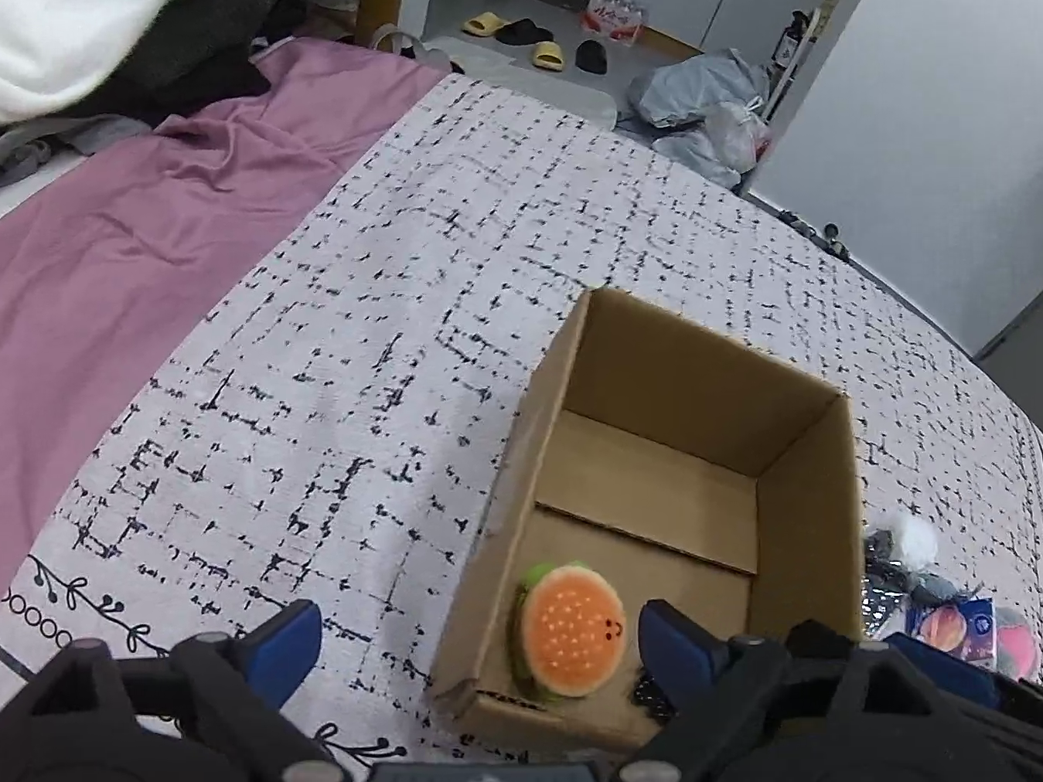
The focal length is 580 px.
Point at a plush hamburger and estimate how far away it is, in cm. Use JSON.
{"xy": [572, 630], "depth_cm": 23.5}
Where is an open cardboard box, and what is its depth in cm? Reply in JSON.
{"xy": [545, 412], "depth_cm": 23.0}
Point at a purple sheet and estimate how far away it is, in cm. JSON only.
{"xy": [27, 327], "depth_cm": 29.1}
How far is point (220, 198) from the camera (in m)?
0.389
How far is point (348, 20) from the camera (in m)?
1.158
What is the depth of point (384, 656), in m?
0.235
